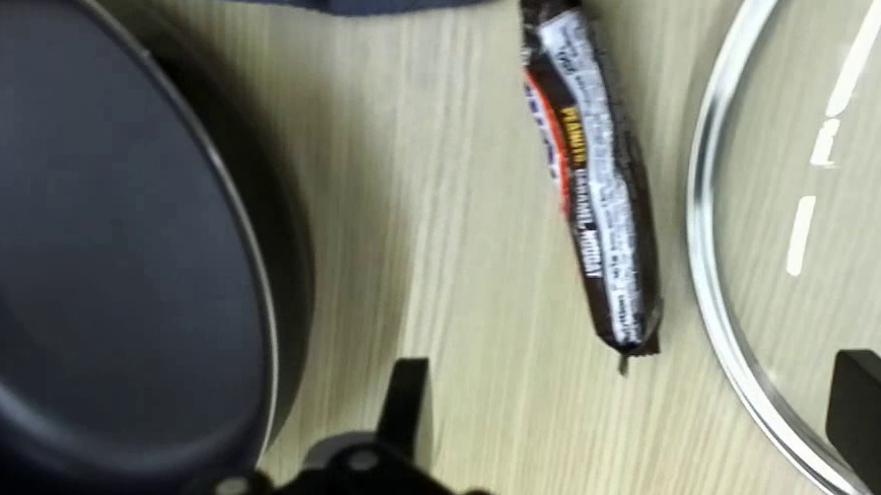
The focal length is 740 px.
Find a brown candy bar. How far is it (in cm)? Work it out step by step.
Location: (597, 170)
Endpoints: (553, 180), (639, 154)
Apparent size = √((639 − 553)² + (180 − 154)²) = 90 px
True size ≈ 3.2 cm
Distance from the camera = focal length × true size ÷ apparent size = 740 × 3.2 ÷ 90 = 26.3 cm
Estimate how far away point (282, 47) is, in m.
0.29
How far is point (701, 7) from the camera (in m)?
0.25
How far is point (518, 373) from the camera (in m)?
0.32
